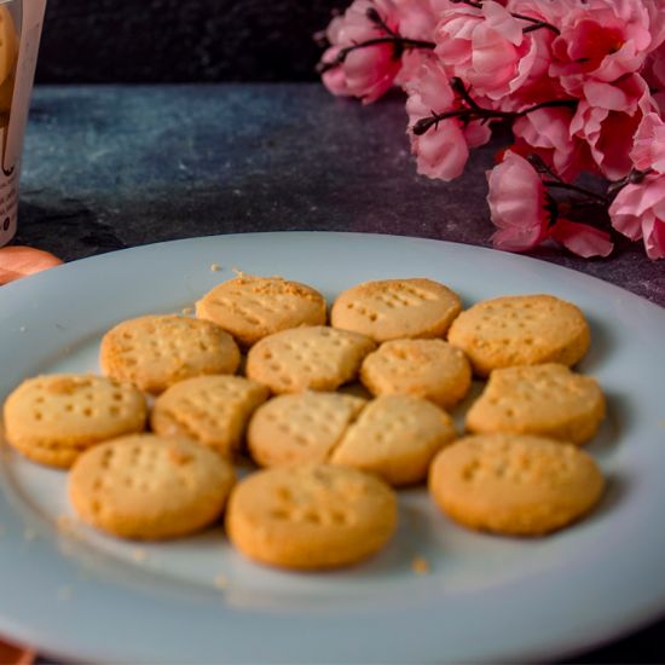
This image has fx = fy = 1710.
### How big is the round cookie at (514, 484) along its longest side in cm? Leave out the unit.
5.1

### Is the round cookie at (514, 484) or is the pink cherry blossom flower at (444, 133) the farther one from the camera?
pink cherry blossom flower

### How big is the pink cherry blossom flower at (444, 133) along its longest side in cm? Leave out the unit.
4.7

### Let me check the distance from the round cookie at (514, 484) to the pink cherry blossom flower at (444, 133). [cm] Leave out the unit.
22.8

